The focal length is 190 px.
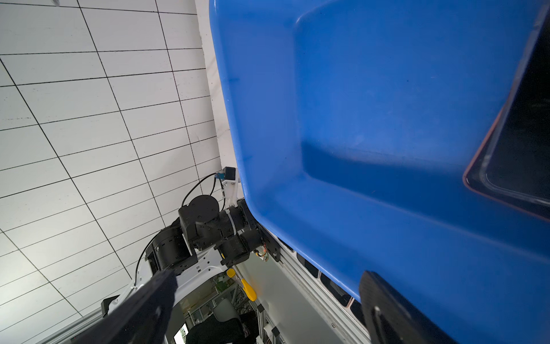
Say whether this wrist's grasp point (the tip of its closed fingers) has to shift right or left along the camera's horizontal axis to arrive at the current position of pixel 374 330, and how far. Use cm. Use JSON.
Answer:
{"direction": "right", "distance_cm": 4.8}

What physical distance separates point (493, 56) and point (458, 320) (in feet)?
0.64

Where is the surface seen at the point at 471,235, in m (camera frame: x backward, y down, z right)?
(-0.194, 0.059, 0.205)

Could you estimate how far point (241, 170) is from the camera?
32.1 cm

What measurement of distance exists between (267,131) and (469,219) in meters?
0.27

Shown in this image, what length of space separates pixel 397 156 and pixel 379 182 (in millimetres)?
42

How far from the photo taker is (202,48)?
63.4cm

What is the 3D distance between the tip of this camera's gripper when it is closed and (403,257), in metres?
0.17

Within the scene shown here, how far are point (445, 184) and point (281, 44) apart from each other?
0.891ft

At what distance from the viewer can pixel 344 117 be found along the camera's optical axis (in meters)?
0.27

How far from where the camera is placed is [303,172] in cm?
37.2

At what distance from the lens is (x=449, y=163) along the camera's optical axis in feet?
0.63

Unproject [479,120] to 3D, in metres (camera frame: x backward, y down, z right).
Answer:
(-0.167, -0.042, 0.184)

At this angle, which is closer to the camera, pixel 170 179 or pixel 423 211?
pixel 423 211

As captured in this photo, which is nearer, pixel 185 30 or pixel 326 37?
pixel 326 37

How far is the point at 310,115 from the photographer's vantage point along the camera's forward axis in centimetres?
32.2

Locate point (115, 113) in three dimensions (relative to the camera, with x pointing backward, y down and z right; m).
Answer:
(-0.557, -0.159, -0.443)

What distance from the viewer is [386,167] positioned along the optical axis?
0.808 ft

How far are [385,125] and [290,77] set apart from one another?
0.17 m

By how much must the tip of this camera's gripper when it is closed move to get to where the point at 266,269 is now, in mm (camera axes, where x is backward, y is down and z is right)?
(-615, 283, -8)

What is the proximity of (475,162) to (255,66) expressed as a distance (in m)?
0.27

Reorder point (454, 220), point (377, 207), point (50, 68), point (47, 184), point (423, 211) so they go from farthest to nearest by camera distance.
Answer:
point (47, 184) → point (50, 68) → point (377, 207) → point (423, 211) → point (454, 220)

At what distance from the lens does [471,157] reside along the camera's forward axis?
0.584 ft

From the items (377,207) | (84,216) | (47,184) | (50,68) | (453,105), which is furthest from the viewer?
(84,216)

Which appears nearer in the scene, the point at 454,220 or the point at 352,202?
the point at 454,220

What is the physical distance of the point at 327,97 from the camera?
11.23 inches

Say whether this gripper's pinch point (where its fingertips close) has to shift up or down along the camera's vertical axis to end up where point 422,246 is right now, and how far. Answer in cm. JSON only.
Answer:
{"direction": "down", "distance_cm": 2.2}
